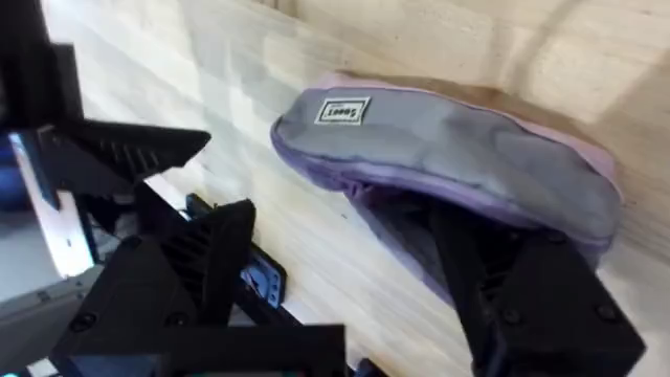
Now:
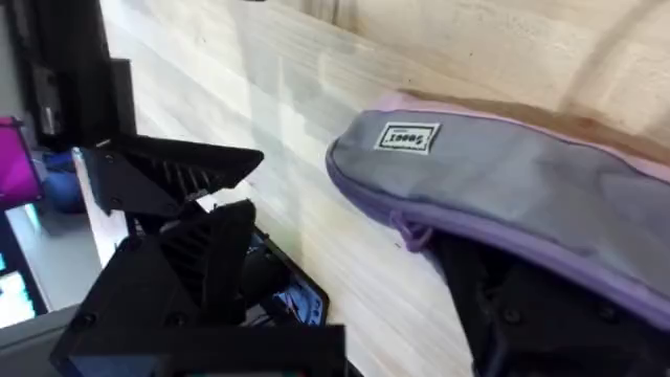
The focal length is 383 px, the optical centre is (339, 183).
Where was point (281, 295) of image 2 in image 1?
[241, 274]
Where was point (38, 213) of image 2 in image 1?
out of view
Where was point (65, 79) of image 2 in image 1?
[11, 60]
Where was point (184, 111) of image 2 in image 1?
[133, 97]
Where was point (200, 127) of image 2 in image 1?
[149, 110]
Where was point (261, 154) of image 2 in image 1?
[208, 134]
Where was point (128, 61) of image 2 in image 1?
[72, 45]
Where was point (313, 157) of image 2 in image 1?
[263, 137]
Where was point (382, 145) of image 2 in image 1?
[322, 119]
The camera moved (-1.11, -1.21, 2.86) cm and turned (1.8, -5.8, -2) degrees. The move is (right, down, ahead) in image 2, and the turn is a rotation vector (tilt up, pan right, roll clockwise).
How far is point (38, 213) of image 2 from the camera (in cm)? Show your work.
In image 1: out of view, so can't triangulate
Depth ≈ 275.8 cm
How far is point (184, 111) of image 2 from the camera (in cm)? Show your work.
In image 1: (133, 97)
Lens distortion: small
Corrected for the turn = (133, 97) rotated by (-1.8, 5.8, 2) degrees = (184, 107)
Shift in y = 107 - 111 = -4 px, too small to triangulate
Depth ≈ 57.4 cm
